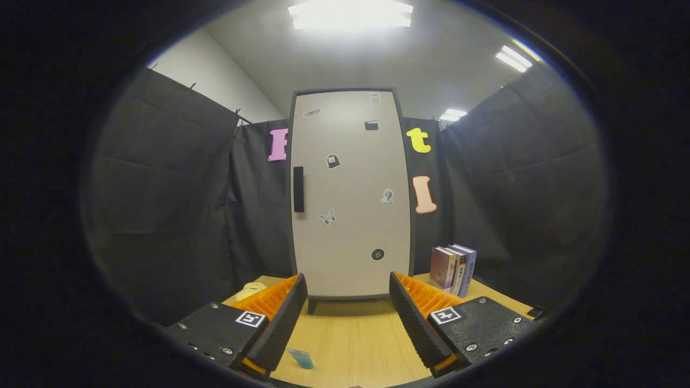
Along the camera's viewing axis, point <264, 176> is 129.0 centimeters out.
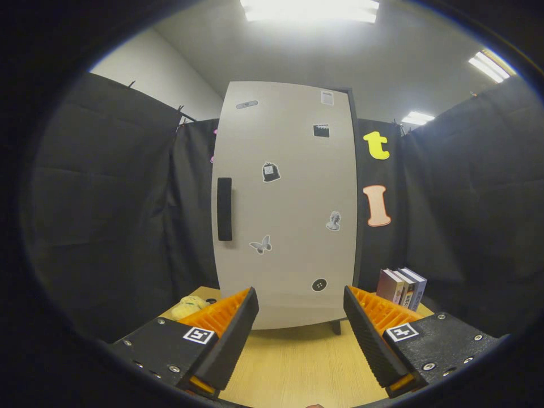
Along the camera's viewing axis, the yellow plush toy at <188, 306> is 54.9 centimeters out.
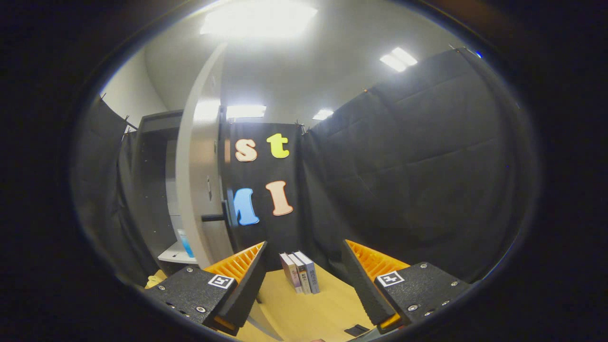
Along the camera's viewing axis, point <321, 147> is 129.2 centimeters out.
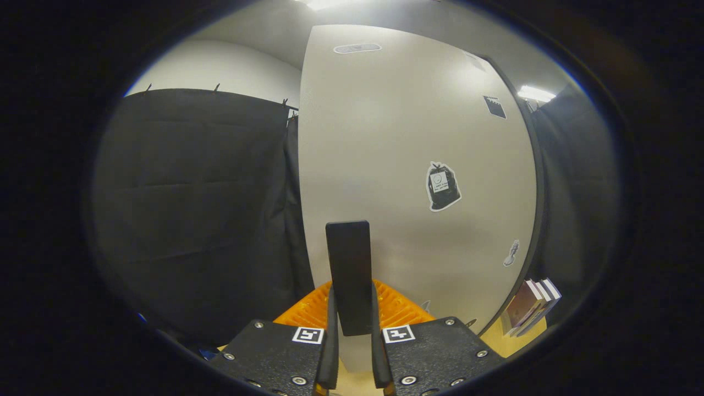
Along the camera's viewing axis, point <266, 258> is 98.7 centimeters out.
